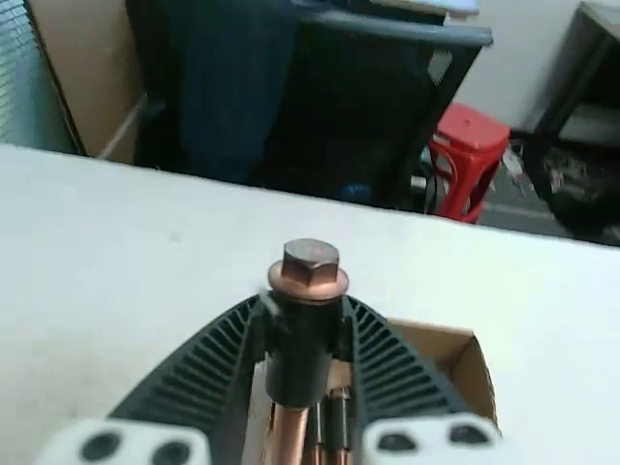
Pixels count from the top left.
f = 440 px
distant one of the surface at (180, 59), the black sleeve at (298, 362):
the surface at (180, 59)
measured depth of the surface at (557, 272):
47.5 cm
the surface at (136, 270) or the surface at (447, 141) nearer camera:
the surface at (136, 270)
